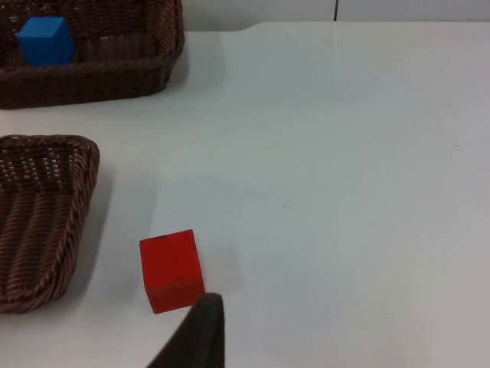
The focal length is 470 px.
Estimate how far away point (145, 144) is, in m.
0.563
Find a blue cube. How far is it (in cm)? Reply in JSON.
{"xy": [44, 38], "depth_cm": 60.2}
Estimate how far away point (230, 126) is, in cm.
58.0
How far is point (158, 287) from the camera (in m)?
0.388
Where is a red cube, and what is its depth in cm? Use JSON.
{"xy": [172, 276], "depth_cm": 38.9}
